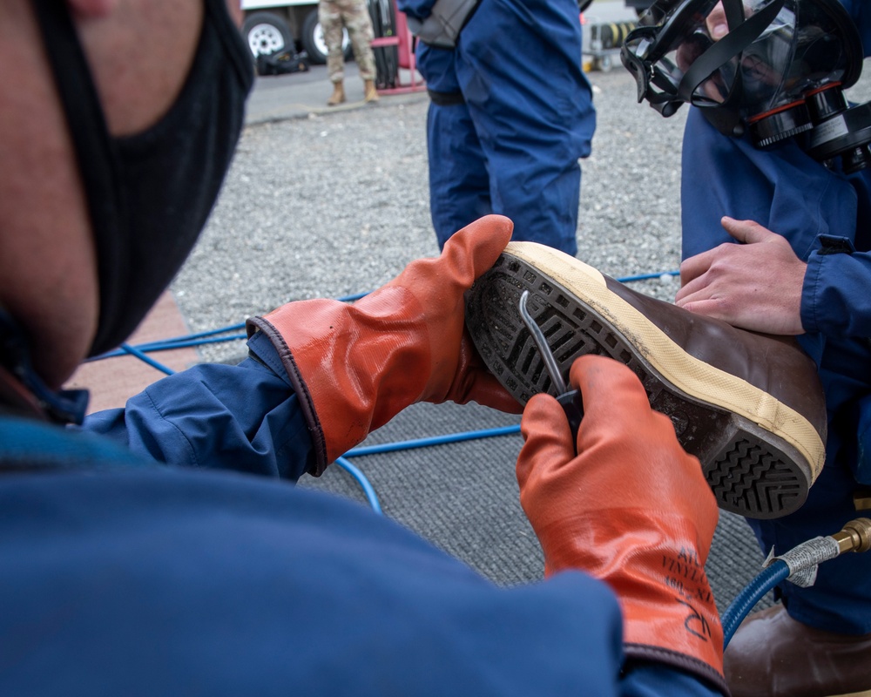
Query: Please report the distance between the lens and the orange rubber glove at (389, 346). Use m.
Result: 0.841 meters
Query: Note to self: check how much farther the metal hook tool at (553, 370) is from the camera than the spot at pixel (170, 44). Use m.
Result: 0.276 meters
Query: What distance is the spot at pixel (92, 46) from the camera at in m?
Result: 0.483 meters
